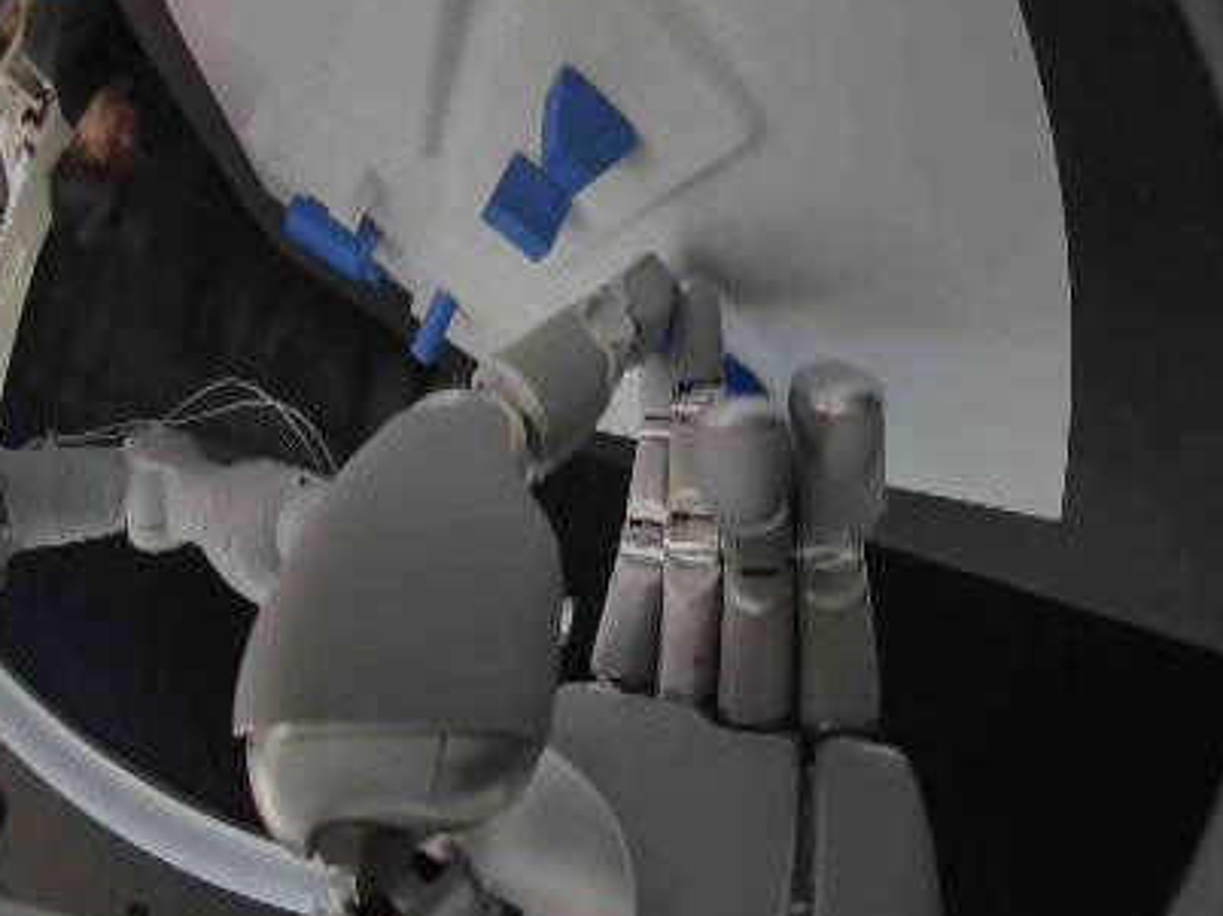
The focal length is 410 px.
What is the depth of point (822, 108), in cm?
6.1
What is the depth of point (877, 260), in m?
0.080
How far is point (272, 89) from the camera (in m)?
0.120
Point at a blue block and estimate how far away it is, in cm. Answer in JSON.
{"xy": [585, 132], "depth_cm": 7.6}
